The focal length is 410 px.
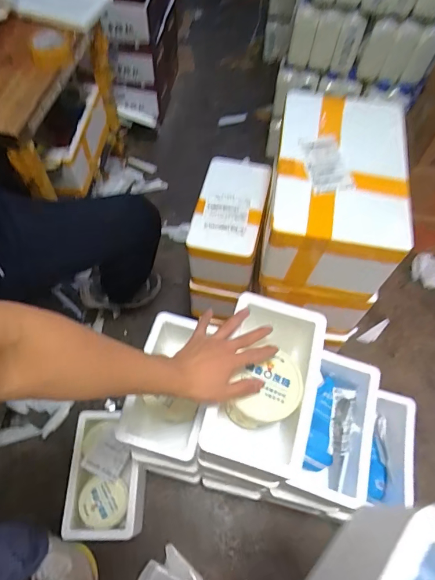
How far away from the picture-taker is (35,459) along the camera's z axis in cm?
112.3

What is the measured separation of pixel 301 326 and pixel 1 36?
1031 millimetres

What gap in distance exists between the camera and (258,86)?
1753 mm

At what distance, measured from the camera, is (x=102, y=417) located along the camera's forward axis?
1042 millimetres

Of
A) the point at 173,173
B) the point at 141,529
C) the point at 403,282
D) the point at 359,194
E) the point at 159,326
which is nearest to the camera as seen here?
the point at 359,194

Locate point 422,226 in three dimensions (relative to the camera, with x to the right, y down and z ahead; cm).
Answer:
(65.3, -20.2, 129.3)

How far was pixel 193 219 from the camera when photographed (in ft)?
2.892

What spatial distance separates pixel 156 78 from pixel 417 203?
3.538 feet

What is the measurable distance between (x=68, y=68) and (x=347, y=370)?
983mm

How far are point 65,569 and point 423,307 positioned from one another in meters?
1.282

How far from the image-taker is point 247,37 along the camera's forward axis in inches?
95.93

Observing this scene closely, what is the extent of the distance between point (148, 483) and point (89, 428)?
25.2cm

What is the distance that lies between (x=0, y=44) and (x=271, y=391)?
1.069 m

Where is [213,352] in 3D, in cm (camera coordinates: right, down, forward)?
(-0.6, 8.5, 55.5)

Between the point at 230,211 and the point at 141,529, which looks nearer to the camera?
the point at 230,211

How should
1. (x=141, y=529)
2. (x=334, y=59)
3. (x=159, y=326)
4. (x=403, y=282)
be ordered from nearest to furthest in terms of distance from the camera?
(x=159, y=326) < (x=141, y=529) < (x=334, y=59) < (x=403, y=282)

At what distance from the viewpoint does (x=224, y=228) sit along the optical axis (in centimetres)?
87.5

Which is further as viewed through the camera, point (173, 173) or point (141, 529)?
point (173, 173)

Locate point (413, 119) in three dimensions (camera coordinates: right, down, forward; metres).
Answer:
(0.574, -0.500, 1.192)

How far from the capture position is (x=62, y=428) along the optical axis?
1161 mm

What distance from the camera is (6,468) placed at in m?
1.104

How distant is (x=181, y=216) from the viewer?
1.684 meters
